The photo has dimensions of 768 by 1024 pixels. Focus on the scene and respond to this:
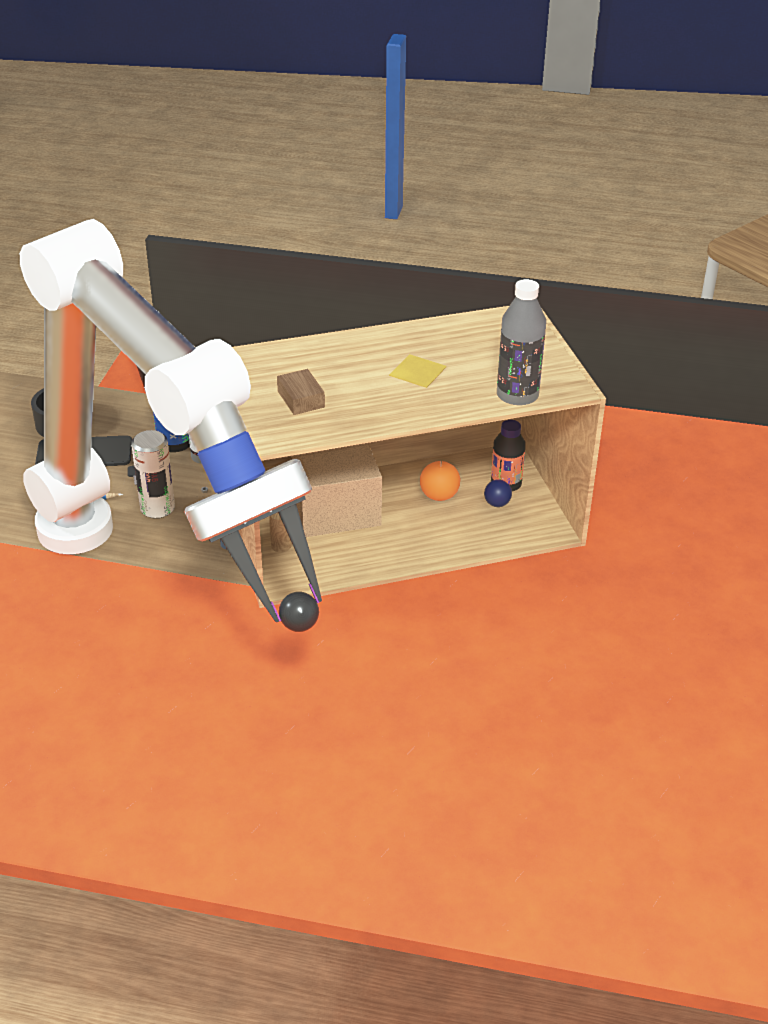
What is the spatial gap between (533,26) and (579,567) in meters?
3.478

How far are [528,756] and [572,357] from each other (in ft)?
1.901

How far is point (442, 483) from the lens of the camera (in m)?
2.080

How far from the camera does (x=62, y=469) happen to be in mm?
1934

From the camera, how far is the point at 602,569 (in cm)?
201.3

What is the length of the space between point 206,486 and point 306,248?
2.128 metres

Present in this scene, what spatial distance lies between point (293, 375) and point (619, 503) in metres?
0.580

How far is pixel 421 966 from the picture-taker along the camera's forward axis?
229.2 cm

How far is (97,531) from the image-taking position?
6.624 feet

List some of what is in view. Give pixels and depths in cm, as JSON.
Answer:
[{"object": "cylinder", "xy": [278, 534], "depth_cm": 200.1}, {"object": "ball", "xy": [498, 493], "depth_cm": 207.9}]

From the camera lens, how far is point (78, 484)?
1970 mm

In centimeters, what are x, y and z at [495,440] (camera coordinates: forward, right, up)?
(210.4, 17.1, 11.0)

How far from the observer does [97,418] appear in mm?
2287

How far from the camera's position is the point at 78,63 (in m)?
5.209

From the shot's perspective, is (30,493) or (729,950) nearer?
(729,950)

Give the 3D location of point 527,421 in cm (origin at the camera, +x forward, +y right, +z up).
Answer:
(218.5, 22.9, 14.4)

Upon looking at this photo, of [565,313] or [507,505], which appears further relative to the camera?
[565,313]

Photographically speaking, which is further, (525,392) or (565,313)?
(565,313)
